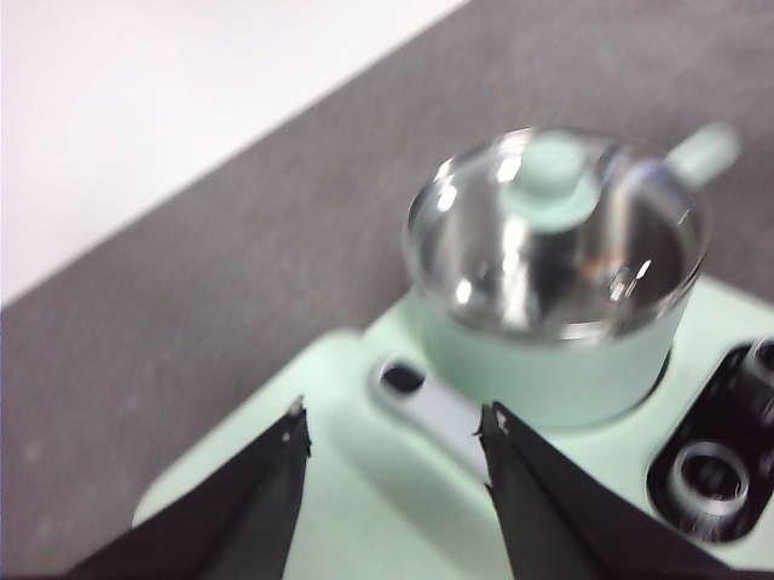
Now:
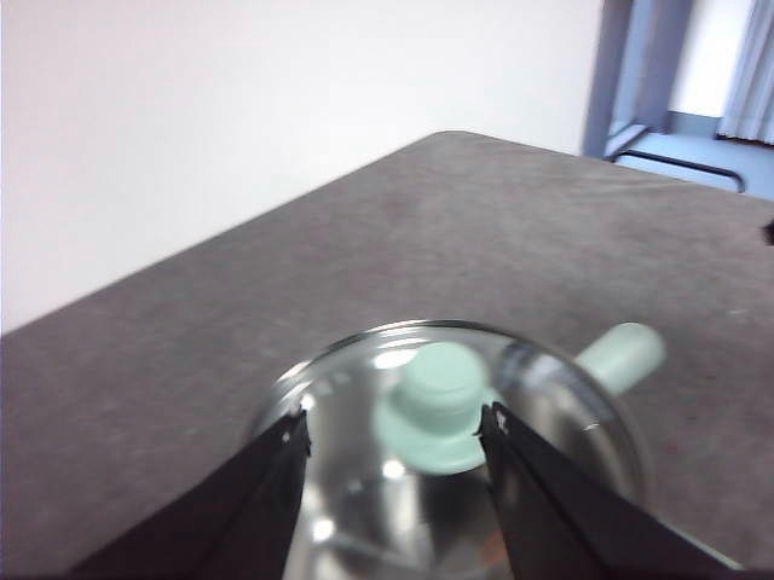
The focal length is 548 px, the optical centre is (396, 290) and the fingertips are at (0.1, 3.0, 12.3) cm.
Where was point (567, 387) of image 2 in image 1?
[652, 186]
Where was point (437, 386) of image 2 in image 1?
[549, 164]
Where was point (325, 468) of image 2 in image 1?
[462, 259]
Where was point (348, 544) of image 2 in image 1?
[481, 307]
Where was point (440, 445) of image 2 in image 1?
[554, 207]
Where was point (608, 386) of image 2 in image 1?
[688, 180]
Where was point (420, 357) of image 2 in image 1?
[533, 147]
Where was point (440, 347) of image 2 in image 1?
[549, 141]
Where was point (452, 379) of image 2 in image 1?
[560, 161]
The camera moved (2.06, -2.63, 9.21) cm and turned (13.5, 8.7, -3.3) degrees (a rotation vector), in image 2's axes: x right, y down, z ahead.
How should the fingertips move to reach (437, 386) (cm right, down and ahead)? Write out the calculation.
Match in image 1: (549, 164)
Lens distortion: small
With the camera's turn undone = (549, 164) rotated by (-13.5, -8.7, 3.3) degrees = (462, 303)
Disparity in y = 303 - 386 = -83 px
Pixels from centre = 303 - 290 = 13 px
Depth = (focal length × move down - pixels from centre × move ahead) / disparity = (548 × (-2.63) - 13 × 9.21) / (-83) = (-1441.24 - 119.73) / (-83) = -1560.97 / (-83) = 18.8 cm
Right of the camera = (x - centre x) × depth / focal length = (437 - 396) × 18.8 / 548 = 1.4 cm
Down from the camera = (y - centre y) × depth / focal length = (386 - 290) × 18.8 / 548 = 3.3 cm
Offset = (right, down, depth) - fingertips = (1.4, 3.3, 18.8) - (0.1, 3.0, 12.3) = (1.3, 0.3, 6.5) cm
Is that point where the fingertips would close? no
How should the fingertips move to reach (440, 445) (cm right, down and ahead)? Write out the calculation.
Match in image 1: (554, 207)
Lens distortion: small
With the camera's turn undone = (554, 207) rotated by (-13.5, -8.7, 3.3) degrees = (467, 344)
Disparity in y = 344 - 445 = -101 px
Pixels from centre = 344 - 290 = 54 px
Depth = (focal length × move down - pixels from centre × move ahead) / disparity = (548 × (-2.63) - 54 × 9.21) / (-101) = (-1441.24 - 497.34) / (-101) = -1938.58 / (-101) = 19.2 cm
Right of the camera = (x - centre x) × depth / focal length = (440 - 396) × 19.2 / 548 = 1.5 cm
Down from the camera = (y - centre y) × depth / focal length = (445 - 290) × 19.2 / 548 = 5.4 cm
Offset = (right, down, depth) - fingertips = (1.5, 5.4, 19.2) - (0.1, 3.0, 12.3) = (1.4, 2.4, 6.9) cm
Is that point where the fingertips would close? no
